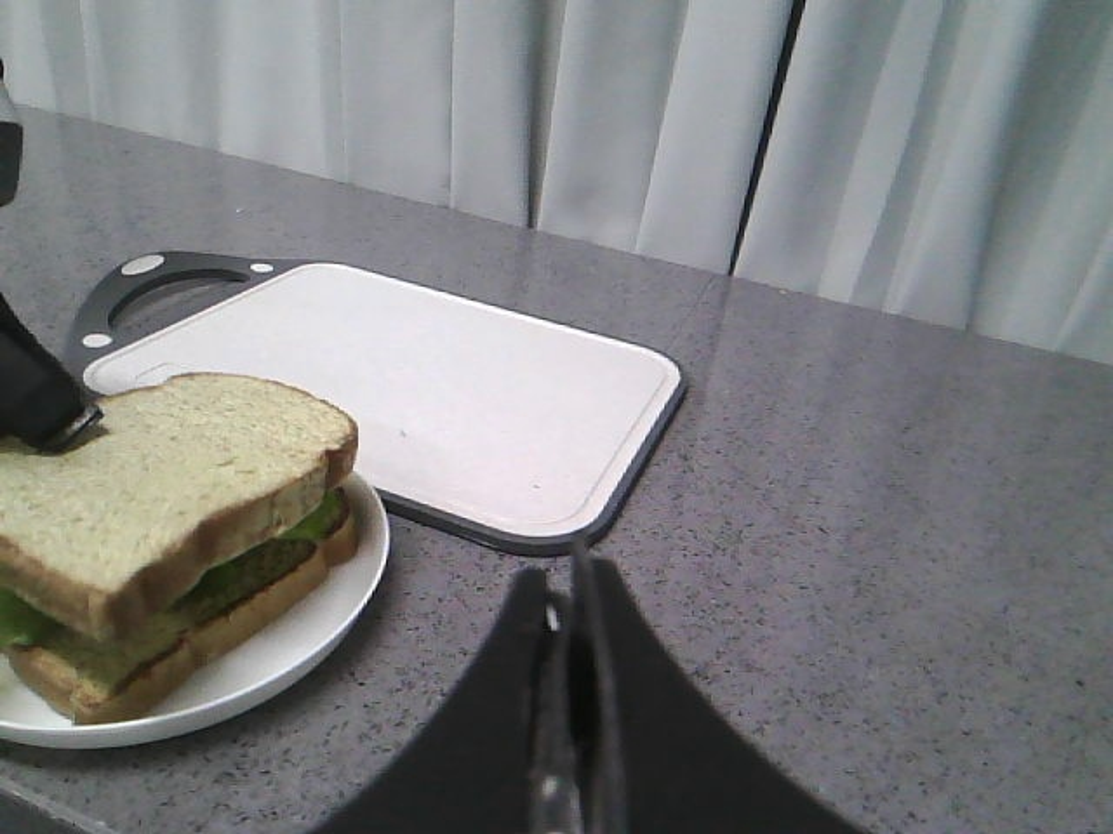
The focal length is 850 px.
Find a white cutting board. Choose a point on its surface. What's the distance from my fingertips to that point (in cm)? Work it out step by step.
Where the fingertips would meet: at (573, 632), depth ≈ 11.7 cm
White cutting board: at (451, 391), depth ≈ 51.8 cm
Ahead = object depth - fingertip depth = 51.8 - 11.7 = 40.1 cm
Right of the fingertips ≈ -6.4 cm
Down from the fingertips ≈ -3.5 cm
Straight-line distance = sqrt(ahead^2 + right^2 + down^2) = sqrt(40.1^2 + (-6.4)^2 + (-3.5)^2) = 40.8 cm
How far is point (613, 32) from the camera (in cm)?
73.7
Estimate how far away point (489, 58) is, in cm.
77.0
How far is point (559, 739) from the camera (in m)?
0.086
